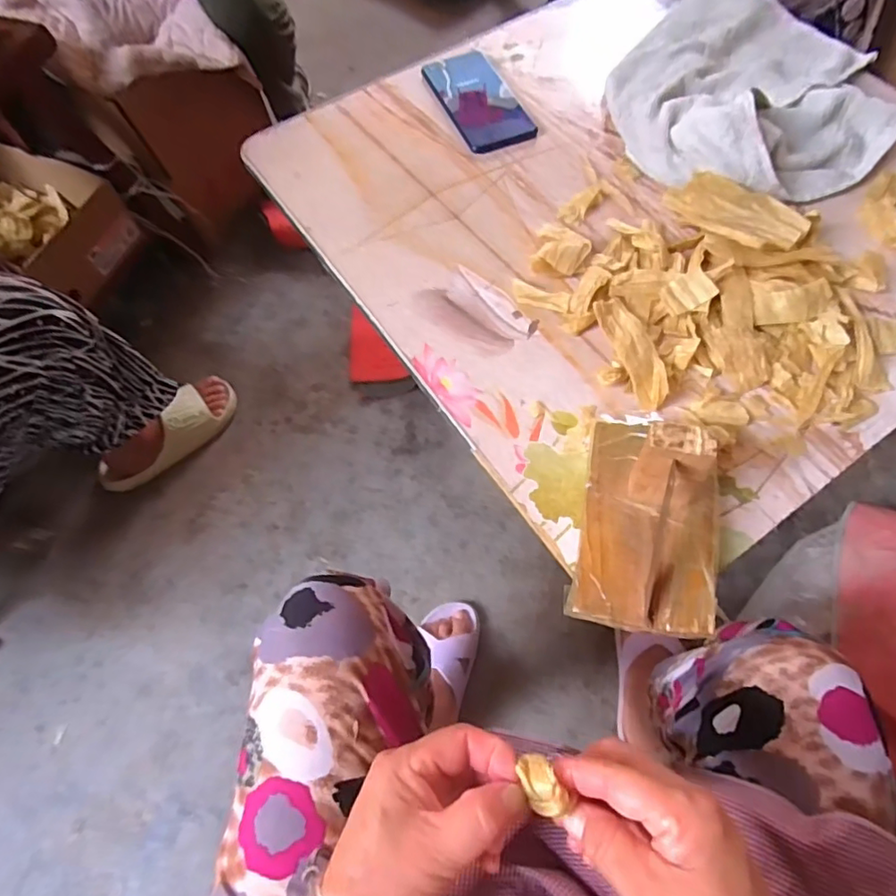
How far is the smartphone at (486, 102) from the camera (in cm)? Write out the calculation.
Edge pixels: (450, 56), (508, 146)
Real span across the view ≈ 11.3 cm
Span in pixels = √((508 − 450)² + (146 − 56)²) = 107 px
Focal length ≈ 570 px
Distance from the camera = focal length × real span ÷ span in pixels = 570 × 11.3 ÷ 107 = 60.2 cm
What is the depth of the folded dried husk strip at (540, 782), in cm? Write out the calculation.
Edge pixels: (521, 755), (561, 817)
Real span across the view ≈ 3.6 cm
Span in pixels = √((561 − 521)² + (817 − 755)²) = 74 px
Distance from the camera = focal length × real span ÷ span in pixels = 570 × 3.6 ÷ 74 = 27.7 cm
